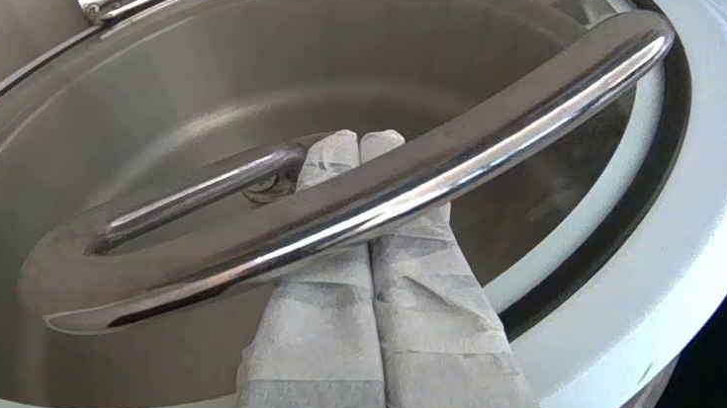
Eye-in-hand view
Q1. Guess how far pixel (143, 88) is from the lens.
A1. The camera sees pixel (143, 88) at a depth of 35.8 centimetres.

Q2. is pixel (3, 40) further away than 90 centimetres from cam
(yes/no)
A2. No.

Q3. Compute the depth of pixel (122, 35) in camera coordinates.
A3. From the lens, pixel (122, 35) is about 35.9 centimetres away.

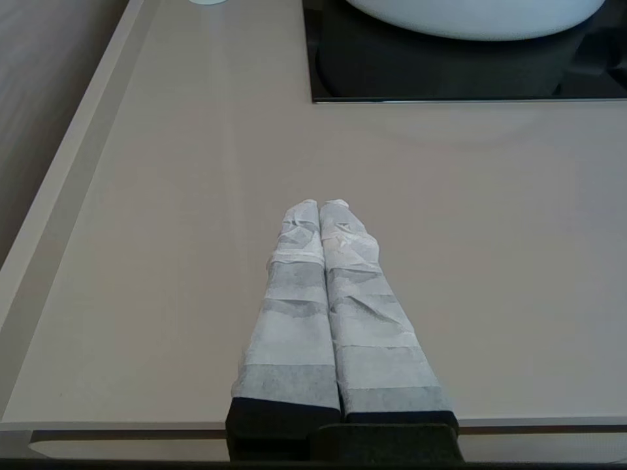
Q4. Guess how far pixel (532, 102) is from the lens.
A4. The camera sees pixel (532, 102) at a depth of 39.2 centimetres.

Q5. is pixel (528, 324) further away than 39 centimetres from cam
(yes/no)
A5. No.

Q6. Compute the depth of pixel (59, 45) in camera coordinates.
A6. From the lens, pixel (59, 45) is about 35.9 centimetres away.

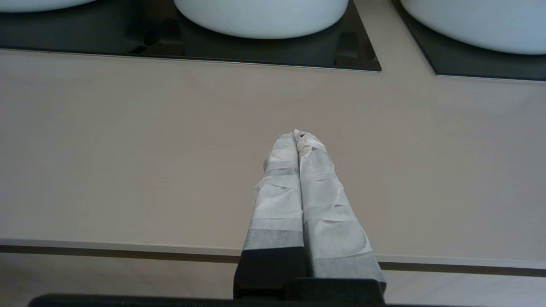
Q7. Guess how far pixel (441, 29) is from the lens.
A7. The camera sees pixel (441, 29) at a depth of 46.0 centimetres.

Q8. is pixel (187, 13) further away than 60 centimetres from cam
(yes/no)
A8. No.

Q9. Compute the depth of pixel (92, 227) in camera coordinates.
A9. From the lens, pixel (92, 227) is about 23.5 centimetres away.

